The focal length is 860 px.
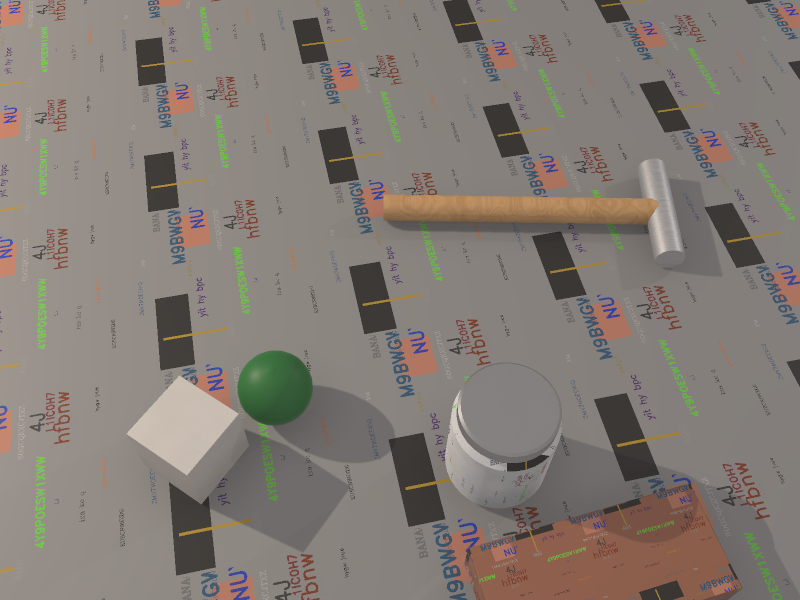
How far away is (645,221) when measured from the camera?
80.3 cm

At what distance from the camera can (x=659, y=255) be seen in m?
0.776

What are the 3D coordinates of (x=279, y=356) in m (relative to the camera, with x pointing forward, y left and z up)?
(0.669, 0.093, -0.044)

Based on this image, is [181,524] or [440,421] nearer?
[181,524]

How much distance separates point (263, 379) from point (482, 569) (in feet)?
0.697

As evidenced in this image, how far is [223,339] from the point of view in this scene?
2.432 ft

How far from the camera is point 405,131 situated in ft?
2.889

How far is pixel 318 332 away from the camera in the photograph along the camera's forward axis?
2.450ft

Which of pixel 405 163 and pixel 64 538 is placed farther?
pixel 405 163

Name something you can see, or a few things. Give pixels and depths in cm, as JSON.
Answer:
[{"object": "ball", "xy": [275, 388], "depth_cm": 65.4}, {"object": "hammer", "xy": [560, 210], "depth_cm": 79.7}]

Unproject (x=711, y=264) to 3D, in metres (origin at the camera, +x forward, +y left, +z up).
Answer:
(0.794, -0.287, 0.033)

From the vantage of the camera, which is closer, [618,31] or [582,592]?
[582,592]

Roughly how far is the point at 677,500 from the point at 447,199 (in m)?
0.333

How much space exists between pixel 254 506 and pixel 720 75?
26.31 inches

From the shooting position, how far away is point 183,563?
0.635 m

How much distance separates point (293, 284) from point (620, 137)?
37.1 centimetres

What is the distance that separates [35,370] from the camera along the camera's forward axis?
721 millimetres

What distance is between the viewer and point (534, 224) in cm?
81.7
